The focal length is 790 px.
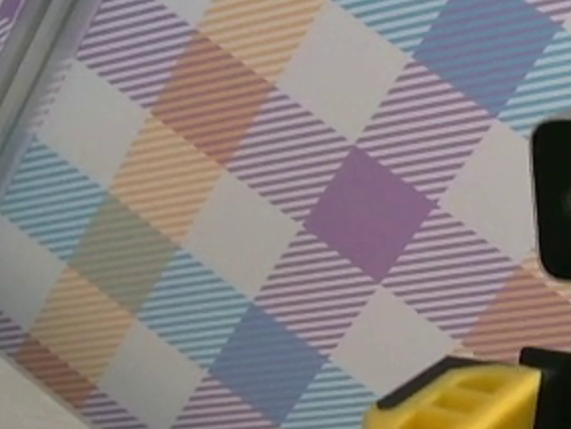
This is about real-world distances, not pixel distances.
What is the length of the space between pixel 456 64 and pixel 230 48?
0.201m

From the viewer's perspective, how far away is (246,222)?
28.77 inches

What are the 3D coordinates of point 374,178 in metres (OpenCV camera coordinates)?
(0.078, -0.031, 0.684)

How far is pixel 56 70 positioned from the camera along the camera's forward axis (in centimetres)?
77.4

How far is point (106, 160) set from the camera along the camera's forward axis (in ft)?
2.543

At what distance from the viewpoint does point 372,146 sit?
0.681 meters

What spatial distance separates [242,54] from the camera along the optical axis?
0.715 m

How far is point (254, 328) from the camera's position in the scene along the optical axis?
0.739 meters

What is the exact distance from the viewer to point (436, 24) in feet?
2.136

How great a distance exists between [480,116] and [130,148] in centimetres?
32.6

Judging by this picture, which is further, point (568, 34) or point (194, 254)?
point (194, 254)

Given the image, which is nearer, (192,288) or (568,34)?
(568,34)

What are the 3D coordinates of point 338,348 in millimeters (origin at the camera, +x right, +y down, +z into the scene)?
(49, 122, 712)

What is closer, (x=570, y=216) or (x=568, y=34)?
(x=570, y=216)

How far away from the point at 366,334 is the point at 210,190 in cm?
19.4

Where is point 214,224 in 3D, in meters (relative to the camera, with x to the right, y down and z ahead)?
(-0.063, 0.010, 0.743)

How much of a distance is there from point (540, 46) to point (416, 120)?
117 mm

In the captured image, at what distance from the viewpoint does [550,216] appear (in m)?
0.187

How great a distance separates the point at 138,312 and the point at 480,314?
33.1cm

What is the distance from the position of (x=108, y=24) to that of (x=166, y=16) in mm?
58

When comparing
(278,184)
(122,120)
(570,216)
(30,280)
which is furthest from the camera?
(30,280)

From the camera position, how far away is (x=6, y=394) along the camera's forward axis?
710 millimetres

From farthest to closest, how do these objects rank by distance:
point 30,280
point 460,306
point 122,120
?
point 30,280 → point 122,120 → point 460,306
